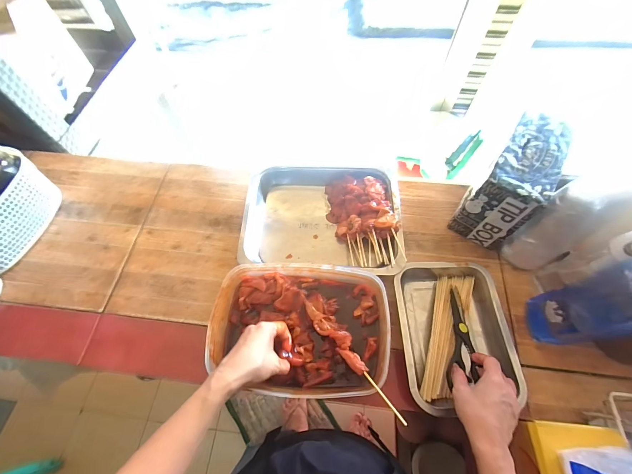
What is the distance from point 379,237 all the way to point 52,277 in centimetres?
69.3

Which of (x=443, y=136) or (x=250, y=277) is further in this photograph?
(x=443, y=136)

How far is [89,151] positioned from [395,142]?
3.808 feet

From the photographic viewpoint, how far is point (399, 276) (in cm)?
54.2

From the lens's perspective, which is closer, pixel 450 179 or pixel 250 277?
pixel 250 277

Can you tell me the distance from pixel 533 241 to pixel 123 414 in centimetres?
163.3

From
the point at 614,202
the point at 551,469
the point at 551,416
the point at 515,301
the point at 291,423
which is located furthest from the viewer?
the point at 291,423

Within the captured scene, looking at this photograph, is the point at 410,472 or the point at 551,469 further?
the point at 410,472

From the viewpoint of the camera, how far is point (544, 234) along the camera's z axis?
51.0cm

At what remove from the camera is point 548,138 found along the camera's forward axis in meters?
0.520

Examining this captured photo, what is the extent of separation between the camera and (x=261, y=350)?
392 mm

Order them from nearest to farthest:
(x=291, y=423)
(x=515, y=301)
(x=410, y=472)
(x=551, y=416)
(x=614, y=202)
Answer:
(x=614, y=202), (x=551, y=416), (x=515, y=301), (x=410, y=472), (x=291, y=423)

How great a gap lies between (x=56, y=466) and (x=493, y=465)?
1.540 metres

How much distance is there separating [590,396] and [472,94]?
1096mm

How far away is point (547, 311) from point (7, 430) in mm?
1869

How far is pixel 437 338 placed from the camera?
1.697 feet

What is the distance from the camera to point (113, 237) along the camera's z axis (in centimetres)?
64.1

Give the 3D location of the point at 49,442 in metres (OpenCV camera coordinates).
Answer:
(-1.059, 0.816, 1.120)

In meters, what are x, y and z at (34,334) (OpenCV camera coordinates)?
(-0.550, 0.189, 0.551)

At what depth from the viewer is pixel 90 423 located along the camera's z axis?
118.7 centimetres

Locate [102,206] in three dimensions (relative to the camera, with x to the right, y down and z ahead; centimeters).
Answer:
(-51.2, -7.4, 67.6)

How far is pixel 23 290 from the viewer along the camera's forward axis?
591 mm

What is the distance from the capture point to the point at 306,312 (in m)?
0.486
